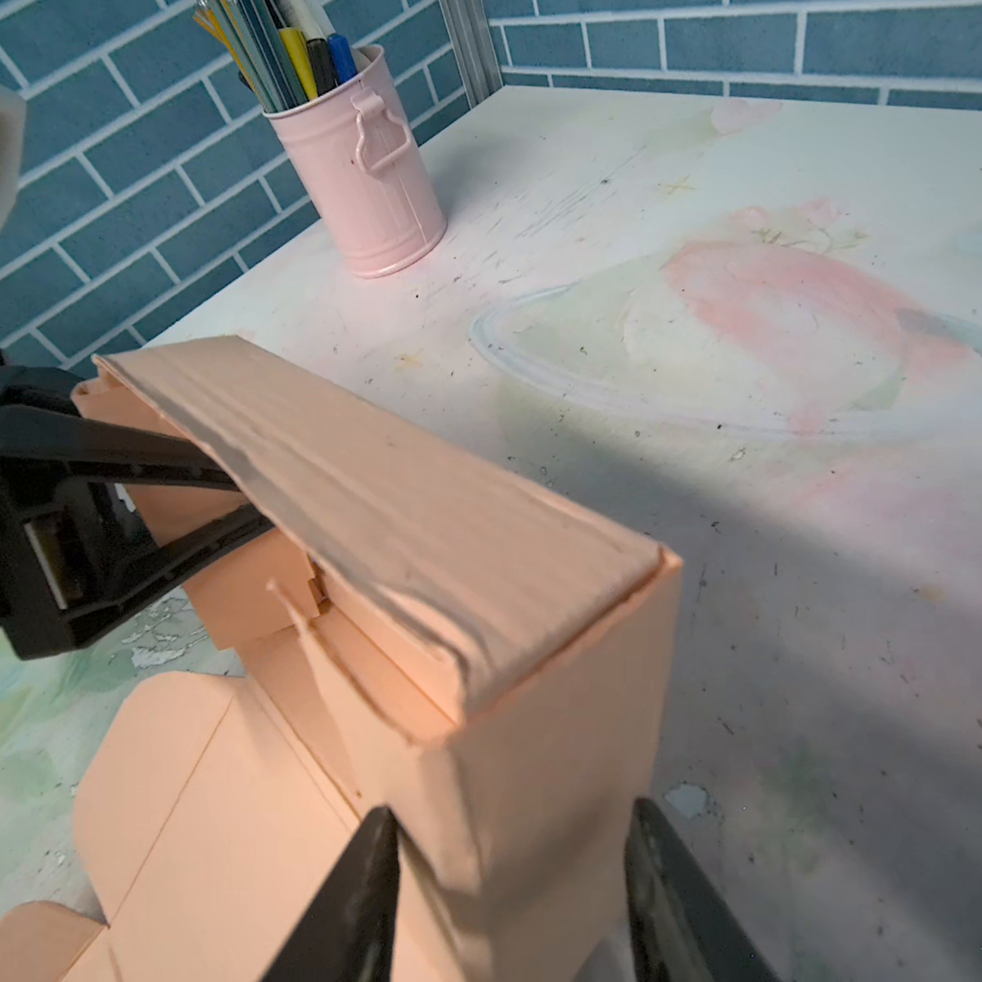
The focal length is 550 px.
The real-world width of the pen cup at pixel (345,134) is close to 88 millimeters.
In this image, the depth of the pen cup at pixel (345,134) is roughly 382 millimeters.
